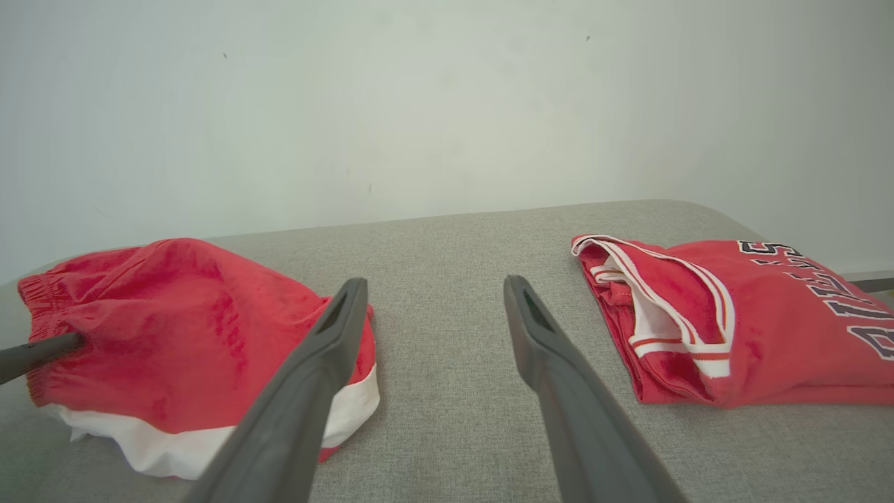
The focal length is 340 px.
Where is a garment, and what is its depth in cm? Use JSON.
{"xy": [174, 314], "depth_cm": 22.7}
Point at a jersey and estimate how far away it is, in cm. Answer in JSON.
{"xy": [734, 321], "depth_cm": 20.1}
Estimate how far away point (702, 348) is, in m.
0.167
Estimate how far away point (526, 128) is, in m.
0.574
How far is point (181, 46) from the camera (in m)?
0.527
